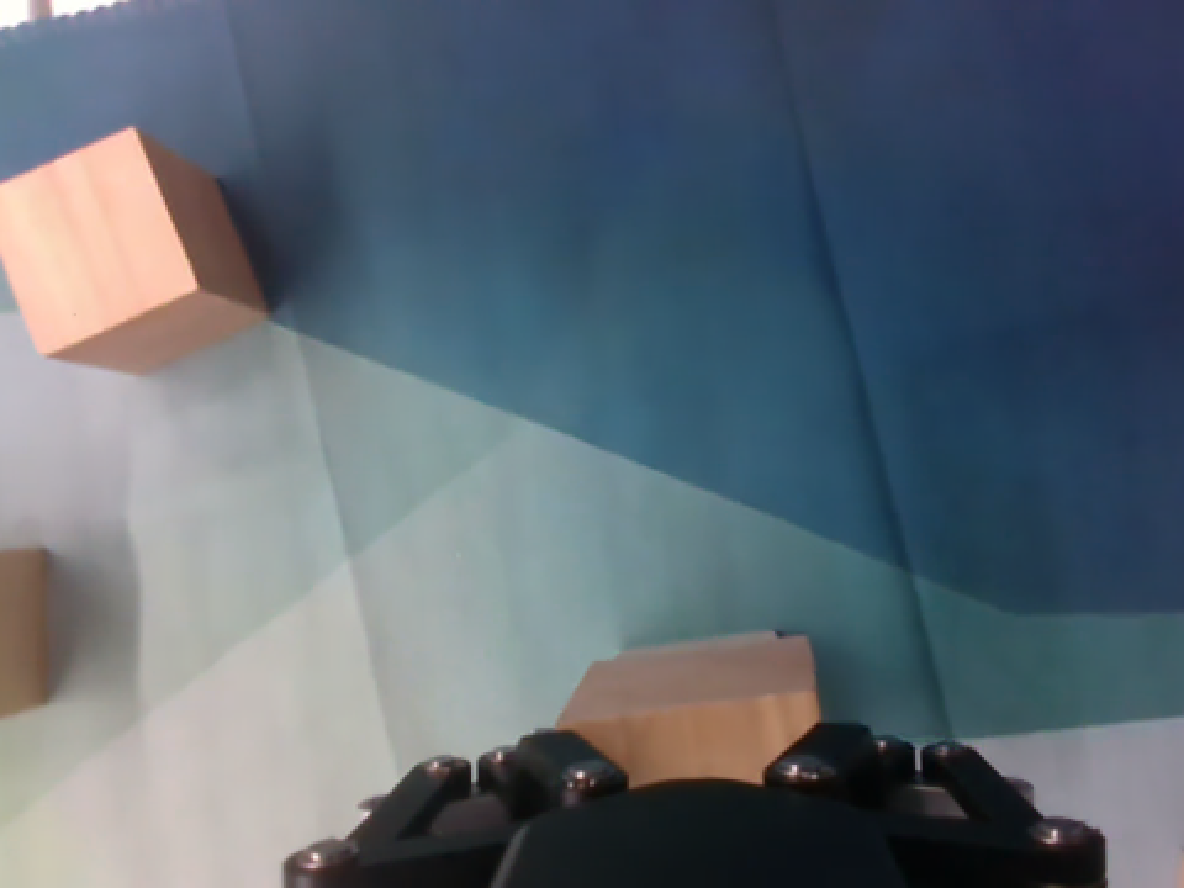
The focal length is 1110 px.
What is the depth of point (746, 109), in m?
0.433
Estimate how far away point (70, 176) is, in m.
0.374
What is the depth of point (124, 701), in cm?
42.2
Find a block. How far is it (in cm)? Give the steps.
Position in the image: (119, 245)
Edges: (79, 152), (167, 363)
Span in the image = √((167 - 79)² + (363 - 152)²) = 229 px
True span ≈ 8.2 cm
Depth = focal length × true span / span in the image = 1110 × 8.2 / 229 = 39.7 cm
